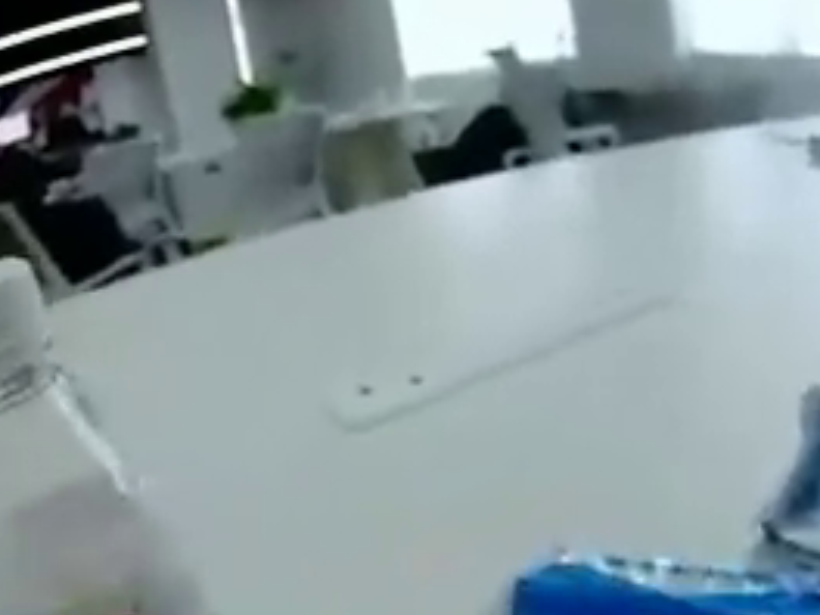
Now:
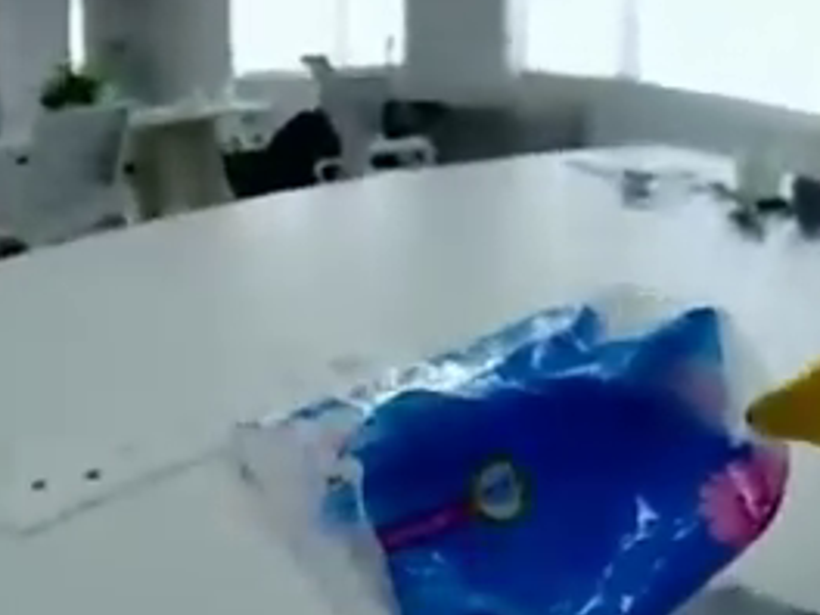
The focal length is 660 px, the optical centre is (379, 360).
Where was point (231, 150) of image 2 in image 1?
[420, 148]
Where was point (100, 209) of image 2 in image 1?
[304, 205]
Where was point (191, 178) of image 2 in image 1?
[379, 177]
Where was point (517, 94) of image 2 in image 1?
[688, 77]
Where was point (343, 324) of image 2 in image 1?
[598, 265]
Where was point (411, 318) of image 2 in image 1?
[655, 259]
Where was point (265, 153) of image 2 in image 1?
[453, 149]
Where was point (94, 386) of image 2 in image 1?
[386, 322]
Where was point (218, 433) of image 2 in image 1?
[517, 346]
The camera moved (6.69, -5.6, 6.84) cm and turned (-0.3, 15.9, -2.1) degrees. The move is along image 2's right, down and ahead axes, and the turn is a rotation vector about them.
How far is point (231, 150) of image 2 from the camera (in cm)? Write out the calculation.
In image 1: (420, 148)
Lens distortion: too large to triangulate
Estimated depth ≈ 255.0 cm
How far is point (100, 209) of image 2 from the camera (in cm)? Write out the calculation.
In image 1: (304, 205)
Lens distortion: too large to triangulate
Estimated depth ≈ 217.9 cm
